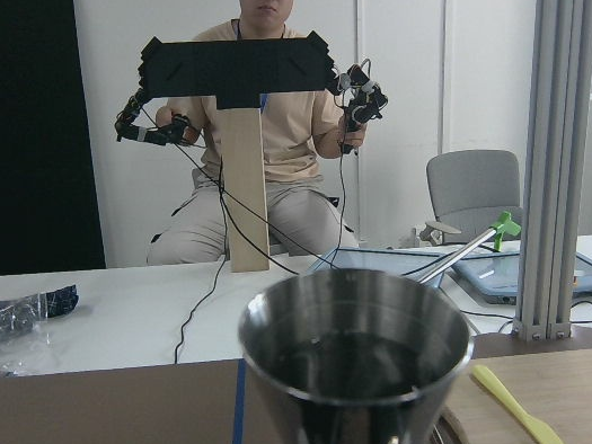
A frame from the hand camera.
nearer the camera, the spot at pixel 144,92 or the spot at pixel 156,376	The spot at pixel 156,376.
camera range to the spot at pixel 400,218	9 feet.
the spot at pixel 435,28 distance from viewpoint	8 feet.
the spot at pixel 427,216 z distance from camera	9 feet.
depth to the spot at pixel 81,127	8 feet.
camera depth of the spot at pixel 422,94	8 feet.
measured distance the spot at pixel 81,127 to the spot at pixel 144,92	4 feet.
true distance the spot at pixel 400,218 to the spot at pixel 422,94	2 feet.
